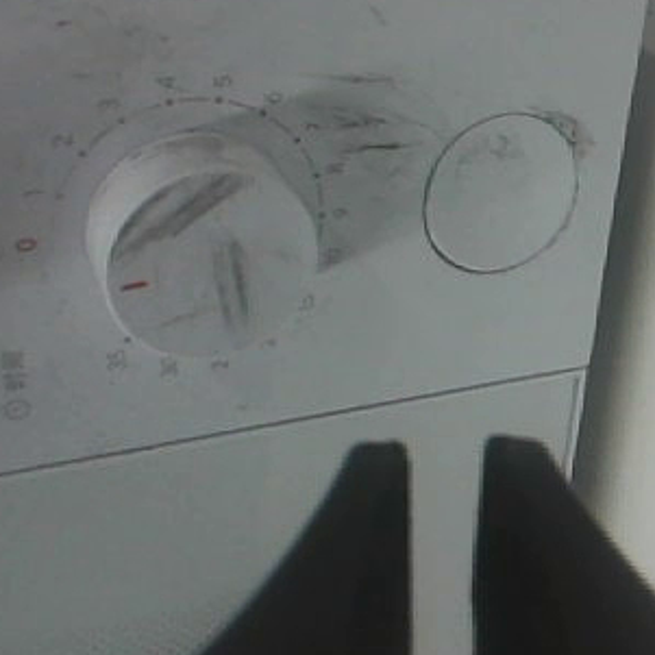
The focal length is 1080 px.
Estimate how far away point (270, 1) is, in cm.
18.7
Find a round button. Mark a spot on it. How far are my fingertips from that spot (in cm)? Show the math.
Where the fingertips would meet: at (438, 522), depth ≈ 12.0 cm
Round button: at (501, 190), depth ≈ 22.2 cm
Forward = object depth − fingertip depth = 22.2 − 12.0 = 10.2 cm
Right of the fingertips ≈ 1.3 cm
Down from the fingertips ≈ -4.1 cm
Straight-line distance = √(forward² + right² + down²) = √(10.2² + 1.3² + (-4.1)²) = 11.1 cm
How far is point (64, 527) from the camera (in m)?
0.21
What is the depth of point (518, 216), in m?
0.23
